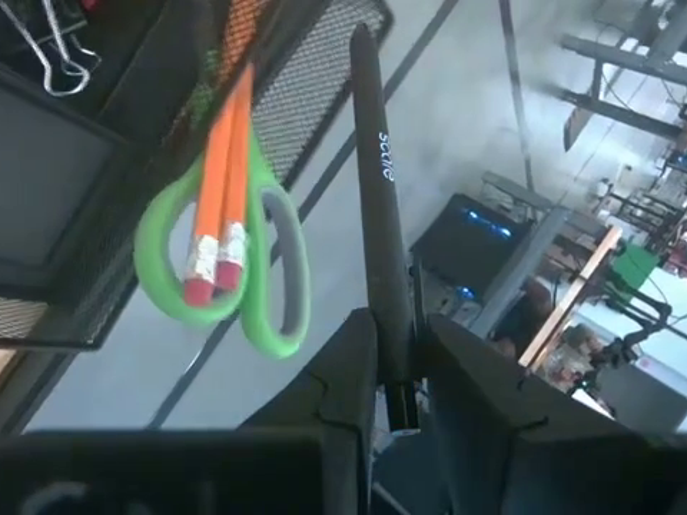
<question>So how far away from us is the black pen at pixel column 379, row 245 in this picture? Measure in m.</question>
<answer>Roughly 0.117 metres from the viewpoint.</answer>
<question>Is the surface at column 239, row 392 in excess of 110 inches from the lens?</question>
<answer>nope</answer>
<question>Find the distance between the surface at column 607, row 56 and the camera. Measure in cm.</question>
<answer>Roughly 289.0 centimetres from the viewpoint.</answer>
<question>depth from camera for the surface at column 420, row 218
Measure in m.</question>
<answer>The depth is 2.580 metres.</answer>
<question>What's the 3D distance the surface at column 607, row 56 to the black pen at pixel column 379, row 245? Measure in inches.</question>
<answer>Around 136.1 inches.</answer>
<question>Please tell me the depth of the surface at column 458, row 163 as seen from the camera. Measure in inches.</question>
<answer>Looks like 101.6 inches.</answer>
